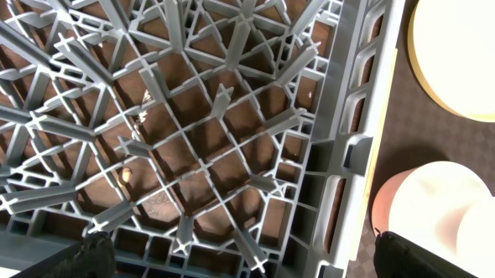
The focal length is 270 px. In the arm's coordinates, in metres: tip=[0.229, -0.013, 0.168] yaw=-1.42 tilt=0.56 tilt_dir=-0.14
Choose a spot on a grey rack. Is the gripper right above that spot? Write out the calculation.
Grey rack: pixel (294, 270)
Going straight down, the gripper lands at: (208, 199)
Error right in the image: about 0.078 m
Error up in the image: about -0.062 m
Image right, in the arm's axes = (cos(yaw), sin(yaw)) = (cos(-1.42), sin(-1.42)) = (0.150, -0.989)
Image up, in the arm's axes = (-sin(yaw), cos(yaw)) = (0.989, 0.150)
Move = error right * image right + error up * image up = 0.078 * (0.150, -0.989) + (-0.062) * (0.989, 0.150) = (-0.050, -0.086) m
Goal = tip + move = (0.229, -0.013) + (-0.050, -0.086) = (0.179, -0.099) m
Distance to move = sqrt((-0.050)^2 + (-0.086)^2) = 0.099 m
Lined up (within 0.02 m)? 0.099 >= 0.02, so no
